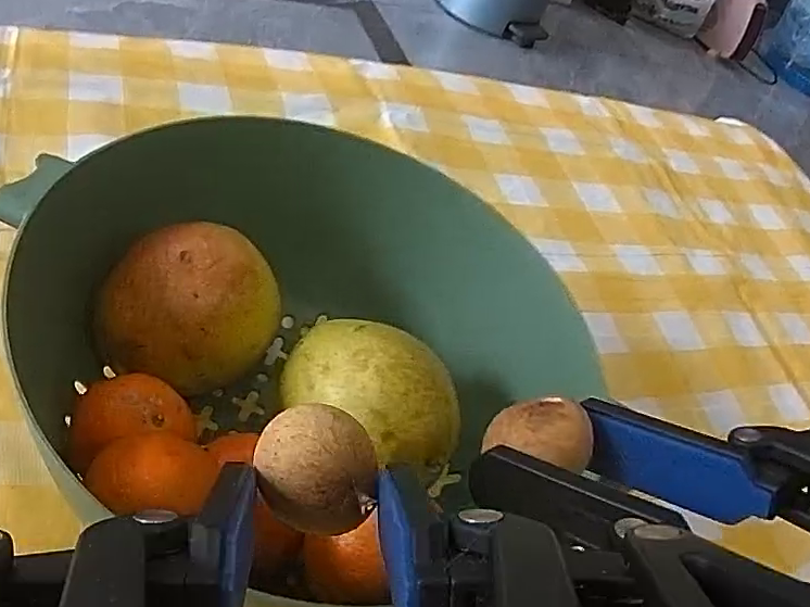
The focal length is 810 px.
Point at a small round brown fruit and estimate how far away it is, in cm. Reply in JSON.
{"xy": [315, 468], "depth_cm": 14.6}
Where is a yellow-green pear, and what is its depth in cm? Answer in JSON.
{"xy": [372, 387], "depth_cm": 26.0}
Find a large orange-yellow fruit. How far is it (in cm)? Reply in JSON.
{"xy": [188, 305], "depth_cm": 26.8}
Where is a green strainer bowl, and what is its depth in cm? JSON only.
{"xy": [150, 175], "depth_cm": 28.8}
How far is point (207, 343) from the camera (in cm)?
27.1
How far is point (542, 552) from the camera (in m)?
0.092
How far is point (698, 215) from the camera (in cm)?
53.5
